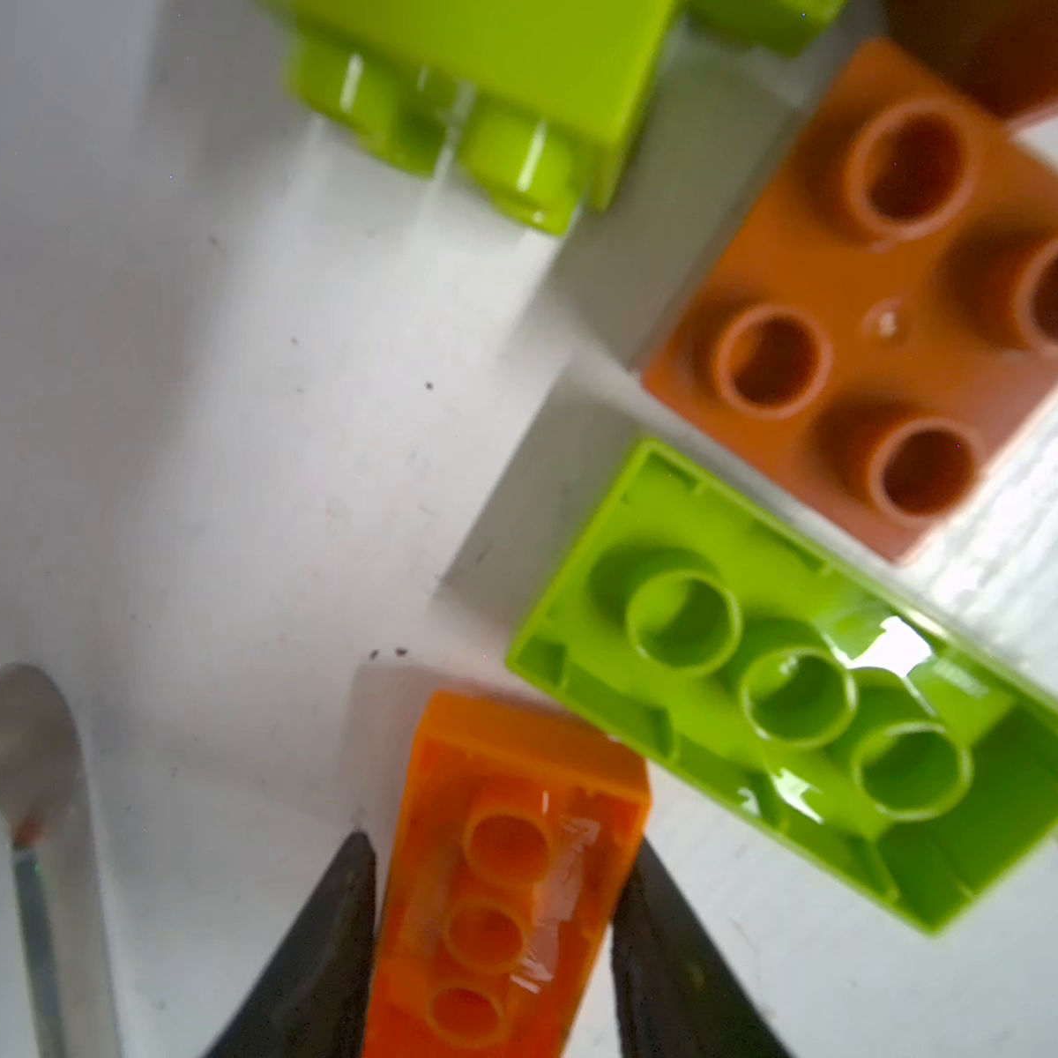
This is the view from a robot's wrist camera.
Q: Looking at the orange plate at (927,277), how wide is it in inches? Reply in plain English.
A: 1.2 in wide.
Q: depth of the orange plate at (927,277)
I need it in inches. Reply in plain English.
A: The orange plate at (927,277) sits about 2.0 in away.
